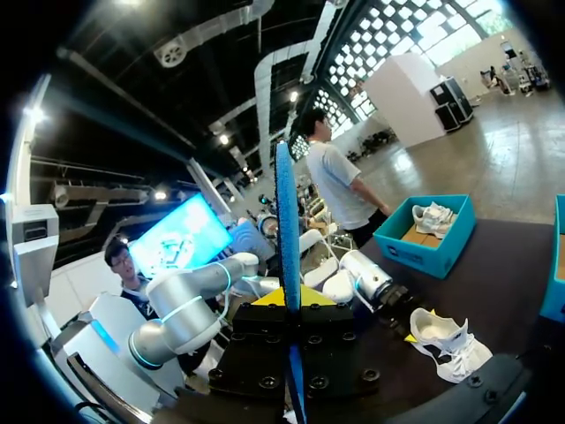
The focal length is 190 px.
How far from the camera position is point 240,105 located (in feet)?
17.80

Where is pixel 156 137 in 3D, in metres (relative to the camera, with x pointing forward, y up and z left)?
(4.007, 2.372, 4.106)

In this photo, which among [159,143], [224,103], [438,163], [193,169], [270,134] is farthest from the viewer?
[270,134]

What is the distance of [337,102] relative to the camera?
21.522ft

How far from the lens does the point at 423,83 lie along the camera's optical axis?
336.8 centimetres

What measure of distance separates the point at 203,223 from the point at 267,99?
5.83m

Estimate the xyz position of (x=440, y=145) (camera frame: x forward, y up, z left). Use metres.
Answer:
(3.324, 1.800, -3.651)

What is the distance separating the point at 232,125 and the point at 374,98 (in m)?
5.21

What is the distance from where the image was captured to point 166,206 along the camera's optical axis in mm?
5825

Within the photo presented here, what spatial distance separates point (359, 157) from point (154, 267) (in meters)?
7.86

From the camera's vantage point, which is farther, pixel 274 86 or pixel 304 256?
pixel 274 86

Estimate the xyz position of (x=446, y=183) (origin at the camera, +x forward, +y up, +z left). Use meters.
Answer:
(2.130, 0.523, -2.331)

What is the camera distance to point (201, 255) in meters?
1.70

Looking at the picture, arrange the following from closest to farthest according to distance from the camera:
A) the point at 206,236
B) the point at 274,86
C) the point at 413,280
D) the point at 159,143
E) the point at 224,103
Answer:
the point at 413,280, the point at 206,236, the point at 159,143, the point at 224,103, the point at 274,86

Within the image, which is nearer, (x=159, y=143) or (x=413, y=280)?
(x=413, y=280)

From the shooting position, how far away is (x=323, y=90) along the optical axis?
259.93 inches

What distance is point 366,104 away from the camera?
578.3 cm

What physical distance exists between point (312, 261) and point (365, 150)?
579.9cm

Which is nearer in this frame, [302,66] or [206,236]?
[206,236]

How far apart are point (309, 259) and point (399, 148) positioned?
17.337ft

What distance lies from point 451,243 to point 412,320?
29.6 cm

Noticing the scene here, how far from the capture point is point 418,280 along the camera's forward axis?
1.782 feet

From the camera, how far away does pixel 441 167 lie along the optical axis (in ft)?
8.44
